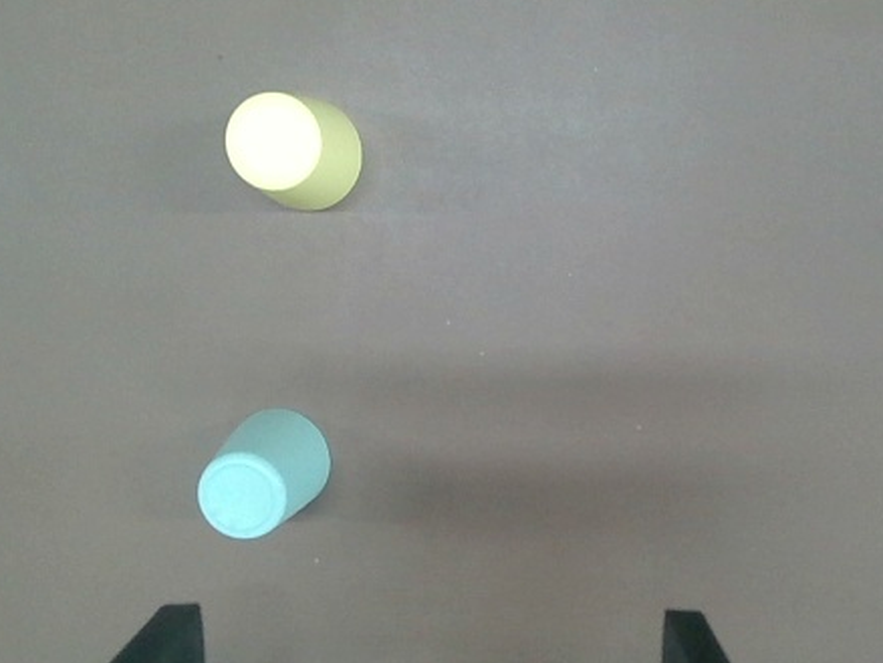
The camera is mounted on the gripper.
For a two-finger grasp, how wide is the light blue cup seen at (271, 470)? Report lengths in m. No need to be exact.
0.06 m

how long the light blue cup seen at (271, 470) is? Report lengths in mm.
99 mm

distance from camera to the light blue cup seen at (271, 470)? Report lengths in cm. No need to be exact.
48 cm

